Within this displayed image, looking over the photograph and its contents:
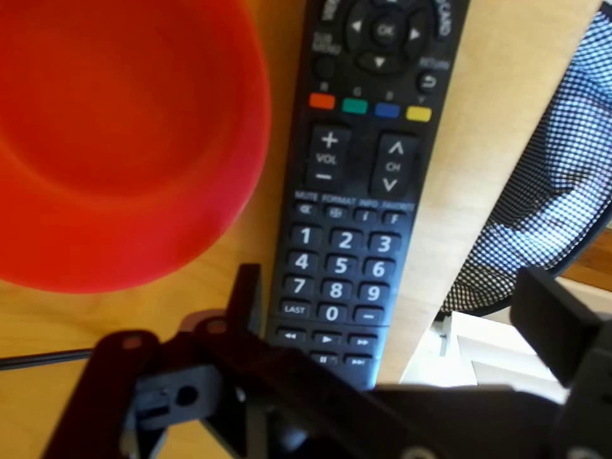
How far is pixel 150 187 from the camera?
18.0cm

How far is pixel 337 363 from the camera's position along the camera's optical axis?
0.627 ft

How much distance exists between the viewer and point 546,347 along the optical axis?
0.139 m

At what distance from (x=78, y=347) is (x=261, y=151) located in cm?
14.0

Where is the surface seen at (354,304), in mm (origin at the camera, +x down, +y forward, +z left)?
(29, 181, -19)

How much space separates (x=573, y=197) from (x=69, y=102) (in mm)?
582

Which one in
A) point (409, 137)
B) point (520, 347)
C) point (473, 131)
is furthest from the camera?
point (520, 347)

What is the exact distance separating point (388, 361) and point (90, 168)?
15.5cm

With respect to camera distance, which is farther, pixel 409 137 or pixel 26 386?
pixel 26 386

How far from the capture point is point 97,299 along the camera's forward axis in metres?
0.200

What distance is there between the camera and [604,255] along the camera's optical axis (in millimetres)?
1060

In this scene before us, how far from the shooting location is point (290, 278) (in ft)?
0.570

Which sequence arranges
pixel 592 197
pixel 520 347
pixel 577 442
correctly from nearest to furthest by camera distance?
pixel 577 442, pixel 520 347, pixel 592 197

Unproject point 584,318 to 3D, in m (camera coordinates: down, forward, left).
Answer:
(0.024, 0.126, -0.074)

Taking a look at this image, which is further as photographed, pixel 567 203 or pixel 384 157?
pixel 567 203

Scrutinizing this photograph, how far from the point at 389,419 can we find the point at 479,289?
586mm

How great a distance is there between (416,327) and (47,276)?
0.152 meters

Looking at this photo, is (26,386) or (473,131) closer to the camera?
(473,131)

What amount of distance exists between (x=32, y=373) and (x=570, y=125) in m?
0.607

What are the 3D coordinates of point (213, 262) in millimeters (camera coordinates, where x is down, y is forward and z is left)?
(14, 196, 39)

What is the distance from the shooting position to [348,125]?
0.153 meters

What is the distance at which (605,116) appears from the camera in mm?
560

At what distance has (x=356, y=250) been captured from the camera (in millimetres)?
172
